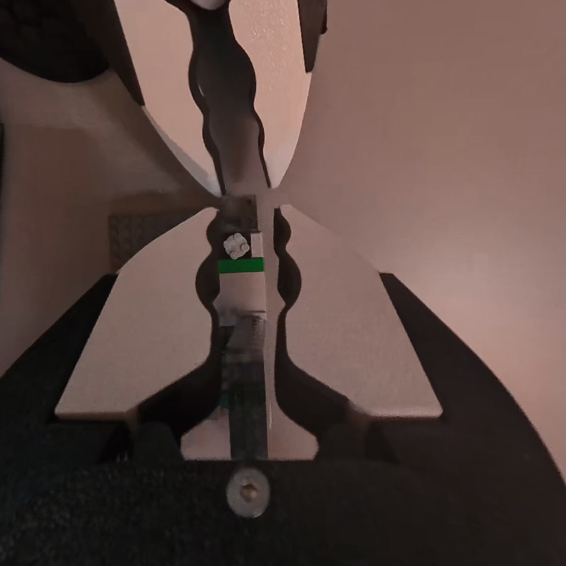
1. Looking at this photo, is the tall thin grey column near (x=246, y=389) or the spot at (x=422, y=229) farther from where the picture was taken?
The farther one is the spot at (x=422, y=229).
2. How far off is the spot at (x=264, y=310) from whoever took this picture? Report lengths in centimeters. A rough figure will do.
About 23 centimeters from the camera.
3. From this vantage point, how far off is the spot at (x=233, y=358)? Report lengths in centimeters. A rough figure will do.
Somewhere near 16 centimeters.
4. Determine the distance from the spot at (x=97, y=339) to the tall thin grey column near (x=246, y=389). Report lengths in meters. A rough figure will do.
About 0.09 meters, straight-line.
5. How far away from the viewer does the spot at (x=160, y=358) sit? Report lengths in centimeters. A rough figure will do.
Roughly 7 centimeters.
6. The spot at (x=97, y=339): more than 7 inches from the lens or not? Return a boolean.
False
